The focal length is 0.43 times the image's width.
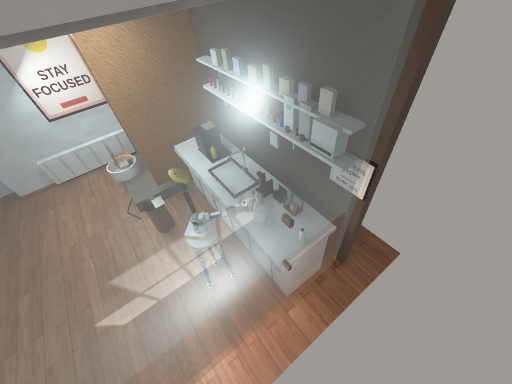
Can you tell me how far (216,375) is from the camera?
240.8 cm

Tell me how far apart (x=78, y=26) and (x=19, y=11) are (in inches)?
6.21

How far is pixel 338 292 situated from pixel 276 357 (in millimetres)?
1044

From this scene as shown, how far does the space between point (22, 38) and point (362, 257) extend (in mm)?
3519

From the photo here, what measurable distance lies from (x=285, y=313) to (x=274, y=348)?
1.249 feet

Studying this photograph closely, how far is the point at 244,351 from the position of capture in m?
2.529

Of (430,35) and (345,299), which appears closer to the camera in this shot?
(430,35)

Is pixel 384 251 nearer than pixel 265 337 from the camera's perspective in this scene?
No

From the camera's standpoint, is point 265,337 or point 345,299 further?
point 345,299

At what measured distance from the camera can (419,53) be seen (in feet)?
4.146

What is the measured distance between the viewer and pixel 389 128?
1612 mm

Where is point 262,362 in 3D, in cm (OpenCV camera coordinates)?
(6.9, 182.2, 244.8)

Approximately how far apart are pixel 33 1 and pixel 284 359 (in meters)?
3.022

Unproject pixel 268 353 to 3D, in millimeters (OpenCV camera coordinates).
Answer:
(136, 1761, 2497)

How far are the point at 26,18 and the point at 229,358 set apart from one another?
3004 millimetres

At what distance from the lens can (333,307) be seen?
2.751m

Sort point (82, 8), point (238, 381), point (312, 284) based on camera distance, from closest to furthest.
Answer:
point (82, 8)
point (238, 381)
point (312, 284)

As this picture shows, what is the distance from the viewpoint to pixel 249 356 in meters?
2.494

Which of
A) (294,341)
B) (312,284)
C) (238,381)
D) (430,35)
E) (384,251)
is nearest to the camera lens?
(430,35)

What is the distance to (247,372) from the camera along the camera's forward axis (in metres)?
2.402

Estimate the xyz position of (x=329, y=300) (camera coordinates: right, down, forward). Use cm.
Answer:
(90.1, 133.0, 280.8)

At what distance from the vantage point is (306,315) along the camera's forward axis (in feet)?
8.917

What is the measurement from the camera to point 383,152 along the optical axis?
174.2cm
